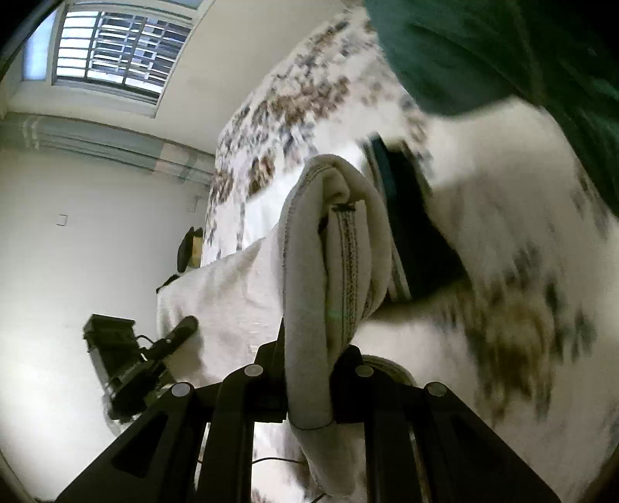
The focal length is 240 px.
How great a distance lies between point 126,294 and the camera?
174.4 centimetres

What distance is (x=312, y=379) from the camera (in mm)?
76

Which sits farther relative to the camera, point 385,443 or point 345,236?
point 345,236

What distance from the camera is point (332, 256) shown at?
0.294ft

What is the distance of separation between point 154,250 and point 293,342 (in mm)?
2346

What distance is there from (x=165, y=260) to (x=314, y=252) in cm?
234.7

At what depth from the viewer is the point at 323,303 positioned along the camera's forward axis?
85mm

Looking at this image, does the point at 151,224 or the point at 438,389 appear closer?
the point at 438,389

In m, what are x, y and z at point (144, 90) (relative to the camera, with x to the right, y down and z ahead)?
(-1.384, -1.463, 1.233)

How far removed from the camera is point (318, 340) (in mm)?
81

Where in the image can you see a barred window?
(116, 50)

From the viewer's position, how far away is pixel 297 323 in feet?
0.267

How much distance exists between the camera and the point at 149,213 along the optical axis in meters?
1.847

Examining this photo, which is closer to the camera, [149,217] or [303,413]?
[303,413]

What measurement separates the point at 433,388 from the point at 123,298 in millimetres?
2447

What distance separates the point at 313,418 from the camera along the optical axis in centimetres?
7.0

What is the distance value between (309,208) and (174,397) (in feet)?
0.280

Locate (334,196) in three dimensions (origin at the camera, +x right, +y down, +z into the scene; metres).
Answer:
(0.011, -0.028, 0.097)
